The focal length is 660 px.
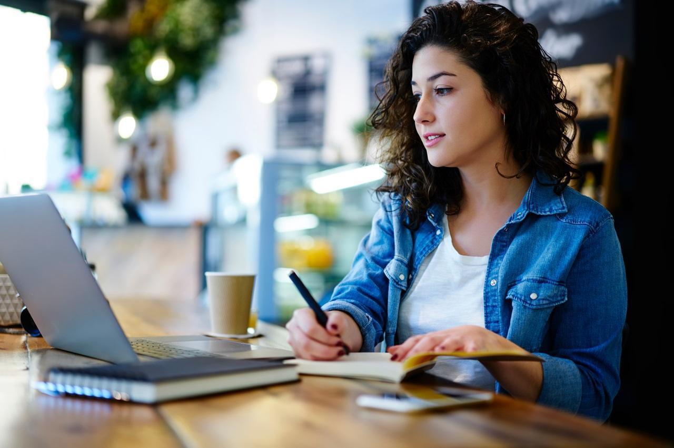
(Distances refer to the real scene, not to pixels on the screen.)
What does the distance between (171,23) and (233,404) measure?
7.70 meters

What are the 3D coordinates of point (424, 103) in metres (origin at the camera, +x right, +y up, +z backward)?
(0.18, 0.25, -1.37)

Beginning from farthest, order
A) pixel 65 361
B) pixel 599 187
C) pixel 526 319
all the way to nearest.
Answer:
pixel 599 187
pixel 526 319
pixel 65 361

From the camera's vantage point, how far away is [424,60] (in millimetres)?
1409

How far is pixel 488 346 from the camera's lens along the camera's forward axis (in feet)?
2.95

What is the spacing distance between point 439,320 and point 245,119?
6.29 metres

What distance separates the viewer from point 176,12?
25.5 ft

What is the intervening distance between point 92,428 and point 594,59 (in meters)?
3.45

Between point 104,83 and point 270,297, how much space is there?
5.74 metres

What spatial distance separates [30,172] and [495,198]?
24.2ft

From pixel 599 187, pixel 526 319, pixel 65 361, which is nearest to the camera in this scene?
pixel 65 361

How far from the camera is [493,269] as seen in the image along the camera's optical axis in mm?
1284

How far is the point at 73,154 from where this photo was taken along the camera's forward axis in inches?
328

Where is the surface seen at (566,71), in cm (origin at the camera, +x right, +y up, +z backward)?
(124, 82, -355)

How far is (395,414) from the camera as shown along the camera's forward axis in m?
0.68

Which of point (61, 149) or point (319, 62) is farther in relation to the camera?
point (61, 149)

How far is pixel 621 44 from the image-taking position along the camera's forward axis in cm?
347

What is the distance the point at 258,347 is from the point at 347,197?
2945 mm

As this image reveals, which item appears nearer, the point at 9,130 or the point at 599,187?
the point at 599,187

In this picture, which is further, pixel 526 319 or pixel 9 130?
pixel 9 130

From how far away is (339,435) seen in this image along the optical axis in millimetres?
605

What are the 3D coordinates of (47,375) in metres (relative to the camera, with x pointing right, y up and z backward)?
(-0.35, -0.18, -0.80)

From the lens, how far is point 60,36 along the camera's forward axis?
778cm
